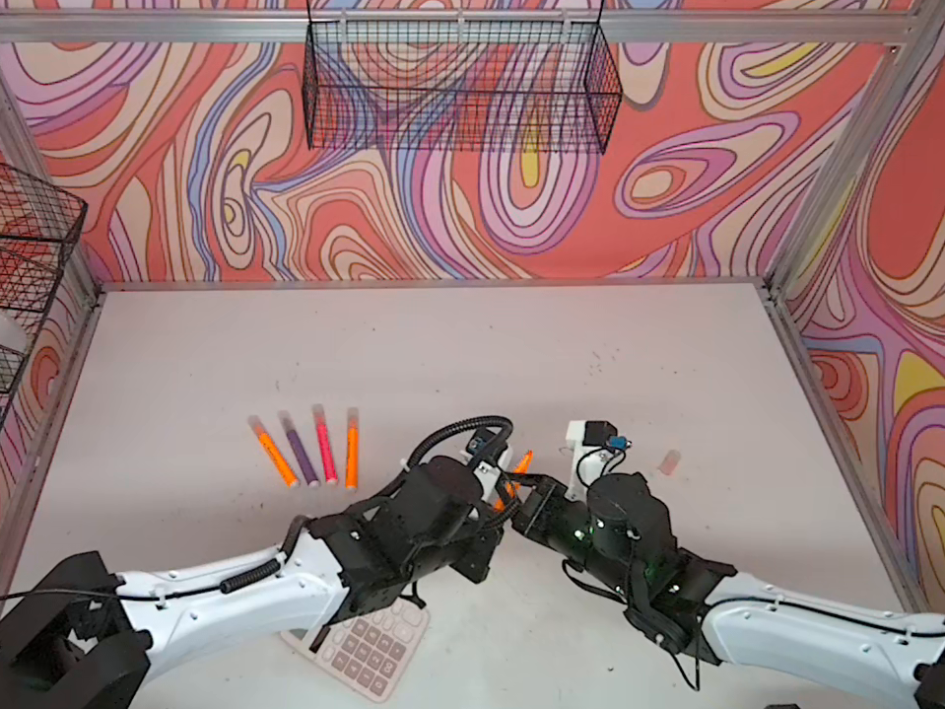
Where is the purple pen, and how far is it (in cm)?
(285, 420), 105.5 cm
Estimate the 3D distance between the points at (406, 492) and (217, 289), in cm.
77.1
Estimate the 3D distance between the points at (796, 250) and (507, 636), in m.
0.824
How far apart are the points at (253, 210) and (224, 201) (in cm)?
4.8
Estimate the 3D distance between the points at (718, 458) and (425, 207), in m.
0.585
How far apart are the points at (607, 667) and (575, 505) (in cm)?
23.1
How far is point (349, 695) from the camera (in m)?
0.813
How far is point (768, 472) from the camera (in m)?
1.014
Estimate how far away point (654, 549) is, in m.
0.641
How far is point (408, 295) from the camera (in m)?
1.272
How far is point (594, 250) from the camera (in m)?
1.246
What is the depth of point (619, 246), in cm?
123.2
